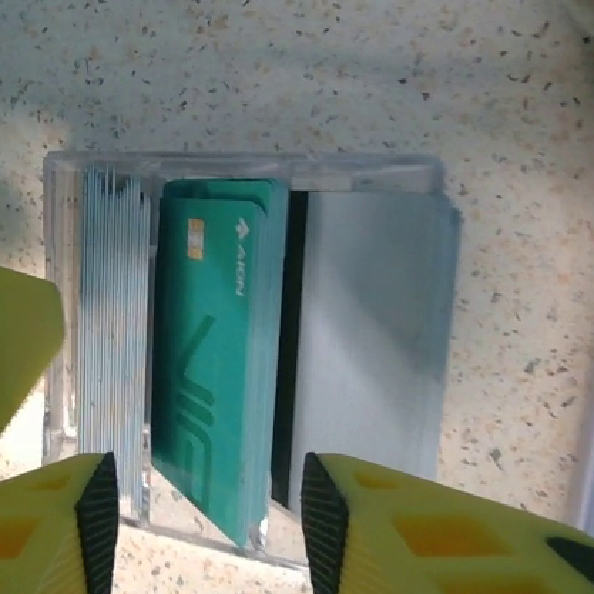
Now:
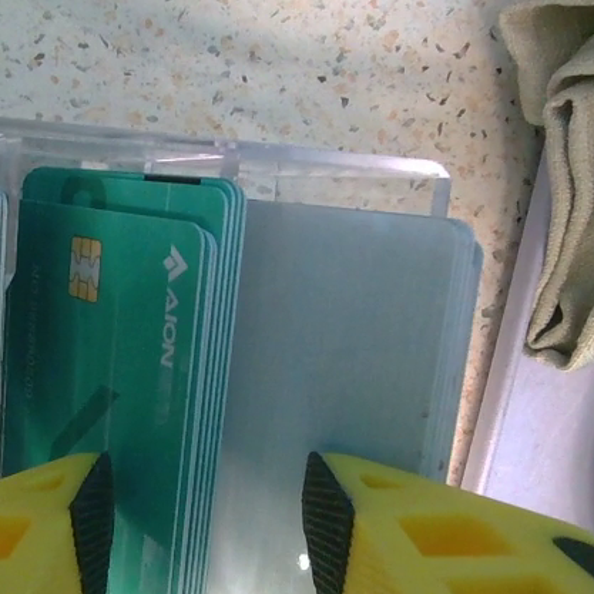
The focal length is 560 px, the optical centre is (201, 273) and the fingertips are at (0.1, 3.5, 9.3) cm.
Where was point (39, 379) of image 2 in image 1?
[174, 311]
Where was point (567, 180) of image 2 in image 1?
out of view
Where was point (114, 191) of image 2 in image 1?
[212, 188]
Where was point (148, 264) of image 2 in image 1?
[227, 230]
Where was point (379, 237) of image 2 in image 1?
[380, 210]
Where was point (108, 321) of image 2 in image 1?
[208, 271]
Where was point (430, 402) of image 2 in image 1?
[421, 329]
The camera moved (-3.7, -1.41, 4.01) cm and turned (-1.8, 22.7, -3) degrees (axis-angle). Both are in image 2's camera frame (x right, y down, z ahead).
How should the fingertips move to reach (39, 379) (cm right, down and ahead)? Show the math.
In image 1: (174, 311)
Lens distortion: small
Without the rotation = (174, 311) rotated by (1.8, -22.7, 3) degrees = (-67, 288)
Shift in x = -67 − 39 = -106 px
Pixels from centre = -67 − 201 = -268 px
Depth = (focal length × move right − pixels from centre × move ahead) ÷ shift = (560 × (-3.7) − (-268) × 4.01) ÷ (-106) = (-2072 − (-1074.68)) ÷ (-106) = -997.32 ÷ (-106) = 9.4 cm
Right of the camera = (x − centre x) × depth ÷ focal length = (39 − 201) × 9.4 ÷ 560 = -2.7 cm
Down from the camera = (y − centre y) × depth ÷ focal length = (379 − 273) × 9.4 ÷ 560 = 1.8 cm
Offset = (right, down, depth) − fingertips = (-2.7, 1.8, 9.4) − (0.1, 3.5, 9.3) = (-2.8, -1.7, 0.1) cm
Is that point where the fingertips would close? maybe
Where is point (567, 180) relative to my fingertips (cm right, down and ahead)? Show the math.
In image 1: out of view, so can't triangulate
Estimated depth ≈ 13.6 cm
Right of the camera = (x − centre x) × depth ÷ focal length = (567 − 201) × 13.6 ÷ 560 = 8.9 cm
Down from the camera = (y − centre y) × depth ÷ focal length = (180 − 273) × 13.6 ÷ 560 = -2.3 cm
Offset = (right, down, depth) − fingertips = (8.9, -2.3, 13.6) − (0.1, 3.5, 9.3) = (8.8, -5.8, 4.3) cm
Is that point where the fingertips would close? no
